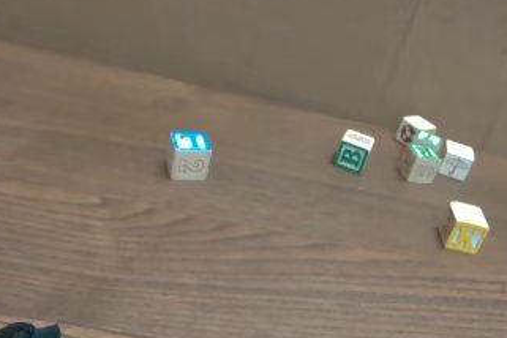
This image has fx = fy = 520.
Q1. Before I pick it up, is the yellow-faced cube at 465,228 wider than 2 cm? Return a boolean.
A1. True

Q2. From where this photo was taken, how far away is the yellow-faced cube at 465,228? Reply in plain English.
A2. Looking through the camera, the yellow-faced cube at 465,228 is about 0.432 m away.

